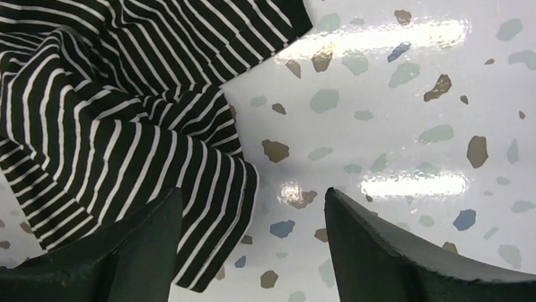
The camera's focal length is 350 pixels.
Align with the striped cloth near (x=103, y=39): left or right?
Left.

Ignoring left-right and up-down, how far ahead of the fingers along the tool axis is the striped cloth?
136 mm.

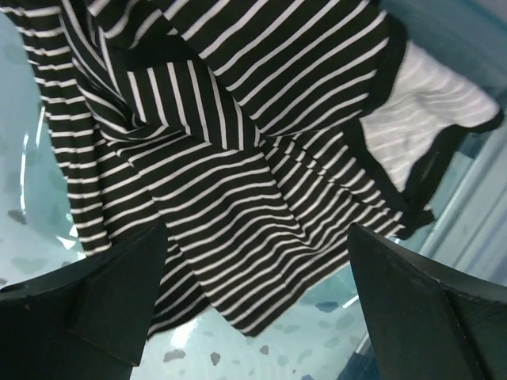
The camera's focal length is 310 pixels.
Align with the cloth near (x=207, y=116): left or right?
Left.

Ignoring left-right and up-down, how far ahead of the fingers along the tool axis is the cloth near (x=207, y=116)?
51 mm.

